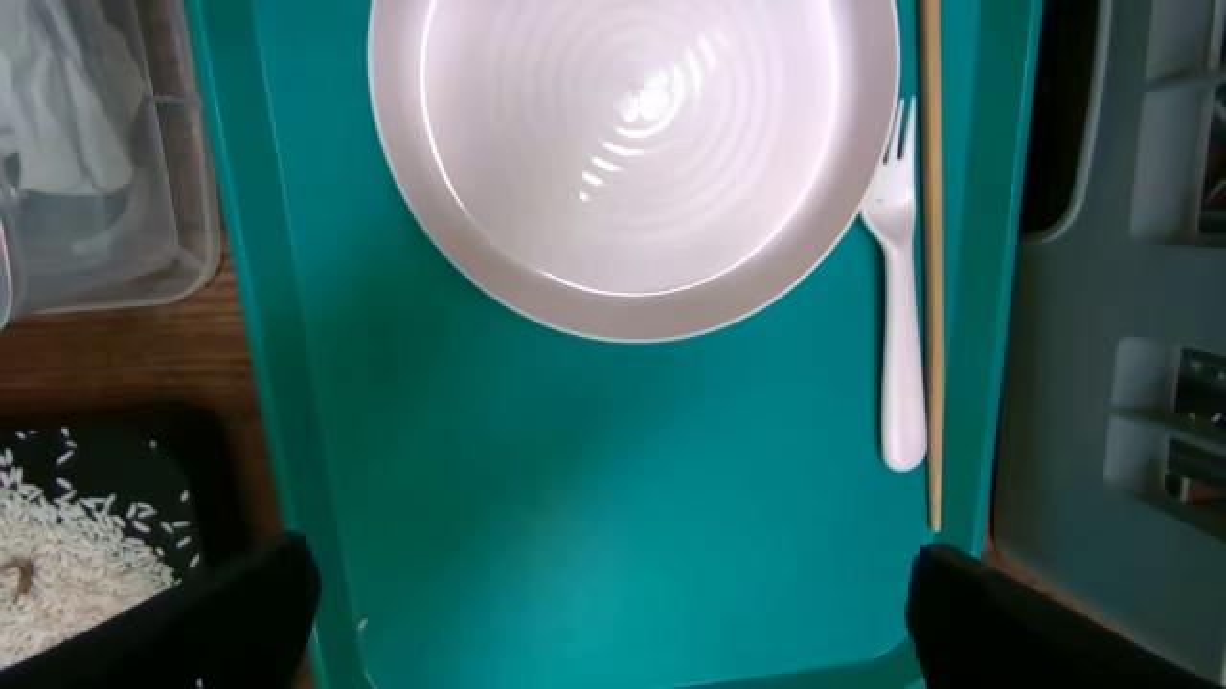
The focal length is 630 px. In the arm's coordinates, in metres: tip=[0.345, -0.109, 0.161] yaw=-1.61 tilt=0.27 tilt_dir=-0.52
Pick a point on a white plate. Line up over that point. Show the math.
White plate: pixel (636, 142)
Going straight down, the gripper lands at: (561, 341)
Error right in the picture ≈ 0.028 m
Error up in the picture ≈ 0.078 m
Picture right, in the arm's axes = (cos(yaw), sin(yaw)) = (cos(-1.61), sin(-1.61)) = (-0.039, -0.999)
Picture up, in the arm's axes = (-sin(yaw), cos(yaw)) = (0.999, -0.039)
Move = error right × picture right + error up × picture up = 0.028 × (-0.039, -0.999) + 0.078 × (0.999, -0.039) = (0.077, -0.031) m
Target = tip + move = (0.345, -0.109) + (0.077, -0.031) = (0.422, -0.140) m
Distance to move = √(0.077² + (-0.031)²) = 0.083 m
Already lined up (within 0.02 m)? 0.083 ≥ 0.02, so no
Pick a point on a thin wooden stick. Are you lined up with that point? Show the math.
Thin wooden stick: pixel (930, 125)
Going straight down, the gripper lands at: (561, 341)
Error right in the picture ≈ 0.147 m
Error up in the picture ≈ 0.088 m
Picture right, in the arm's axes = (cos(yaw), sin(yaw)) = (cos(-1.61), sin(-1.61)) = (-0.039, -0.999)
Picture up, in the arm's axes = (-sin(yaw), cos(yaw)) = (0.999, -0.039)
Move = error right × picture right + error up × picture up = 0.147 × (-0.039, -0.999) + 0.088 × (0.999, -0.039) = (0.082, -0.150) m
Target = tip + move = (0.345, -0.109) + (0.082, -0.150) = (0.427, -0.259) m
Distance to move = √(0.082² + (-0.150)²) = 0.171 m
Lined up (within 0.02 m)? 0.171 ≥ 0.02, so no
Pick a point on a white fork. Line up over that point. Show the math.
White fork: pixel (887, 211)
Going straight down, the gripper lands at: (561, 341)
Error right in the picture ≈ 0.131 m
Error up in the picture ≈ 0.054 m
Picture right, in the arm's axes = (cos(yaw), sin(yaw)) = (cos(-1.61), sin(-1.61)) = (-0.039, -0.999)
Picture up, in the arm's axes = (-sin(yaw), cos(yaw)) = (0.999, -0.039)
Move = error right × picture right + error up × picture up = 0.131 × (-0.039, -0.999) + 0.054 × (0.999, -0.039) = (0.049, -0.133) m
Target = tip + move = (0.345, -0.109) + (0.049, -0.133) = (0.394, -0.242) m
Distance to move = √(0.049² + (-0.133)²) = 0.142 m
Already lined up (within 0.02 m)? 0.142 ≥ 0.02, so no
